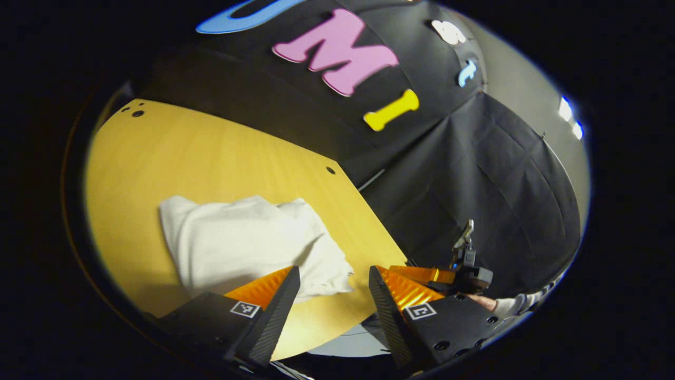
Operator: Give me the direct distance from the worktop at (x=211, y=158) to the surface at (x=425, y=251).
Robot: 127.9 centimetres
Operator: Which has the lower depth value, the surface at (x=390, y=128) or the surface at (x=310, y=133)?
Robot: the surface at (x=310, y=133)
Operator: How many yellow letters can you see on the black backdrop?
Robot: One
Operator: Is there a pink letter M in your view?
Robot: Yes, there is a pink letter M on the black backdrop.
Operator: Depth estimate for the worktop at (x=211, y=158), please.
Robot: 32.1 centimetres
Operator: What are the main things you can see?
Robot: A wooden table, a white cloth, a black curtain with colourful letters, and gripper fingers
